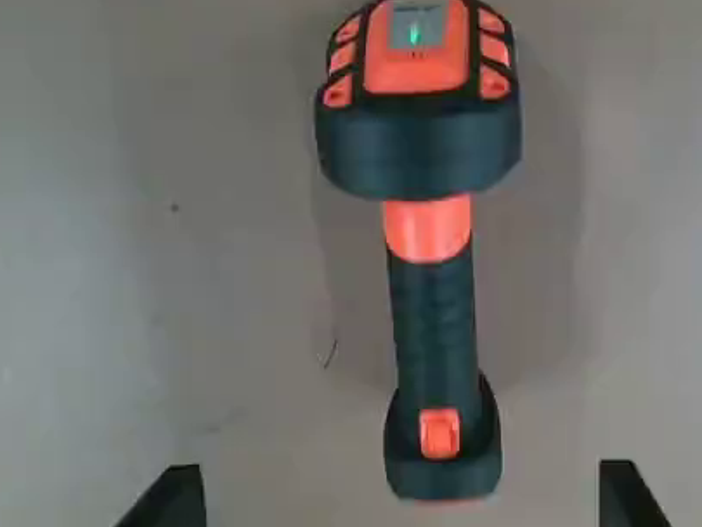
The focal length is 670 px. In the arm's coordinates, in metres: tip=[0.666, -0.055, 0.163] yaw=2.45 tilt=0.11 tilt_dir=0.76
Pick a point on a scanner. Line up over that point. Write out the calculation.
Scanner: at (420, 222)
Going straight down, the gripper lands at: (424, 329)
Error right in the picture ≈ 0.000 m
Error up in the picture ≈ 0.041 m
Picture right, in the arm's axes = (cos(yaw), sin(yaw)) = (cos(2.45), sin(2.45)) = (-0.770, 0.638)
Picture up, in the arm's axes = (-sin(yaw), cos(yaw)) = (-0.638, -0.770)
Move = error right × picture right + error up × picture up = 0.000 × (-0.770, 0.638) + 0.041 × (-0.638, -0.770) = (-0.026, -0.032) m
Target = tip + move = (0.666, -0.055) + (-0.026, -0.032) = (0.640, -0.087) m
Length of the move = √((-0.026)² + (-0.032)²) = 0.041 m
Lined up already (within 0.02 m)? 0.041 ≥ 0.02, so no
